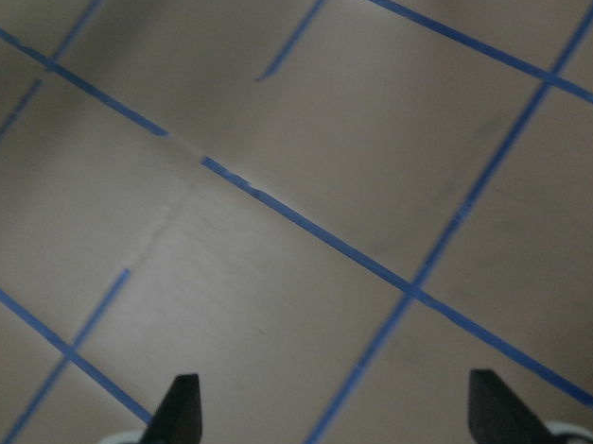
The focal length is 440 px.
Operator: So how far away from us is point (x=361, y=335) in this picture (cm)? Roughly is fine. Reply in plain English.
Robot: In this image, the depth of point (x=361, y=335) is roughly 40 centimeters.
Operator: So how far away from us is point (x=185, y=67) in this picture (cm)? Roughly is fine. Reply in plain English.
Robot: In this image, the depth of point (x=185, y=67) is roughly 49 centimeters.
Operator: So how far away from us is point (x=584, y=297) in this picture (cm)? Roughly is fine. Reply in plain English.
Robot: In this image, the depth of point (x=584, y=297) is roughly 37 centimeters.
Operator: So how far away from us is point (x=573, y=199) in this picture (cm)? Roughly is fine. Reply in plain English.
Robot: In this image, the depth of point (x=573, y=199) is roughly 39 centimeters.
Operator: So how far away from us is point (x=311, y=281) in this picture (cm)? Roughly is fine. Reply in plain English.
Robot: In this image, the depth of point (x=311, y=281) is roughly 42 centimeters.
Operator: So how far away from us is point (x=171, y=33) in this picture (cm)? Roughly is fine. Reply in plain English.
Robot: In this image, the depth of point (x=171, y=33) is roughly 50 centimeters.
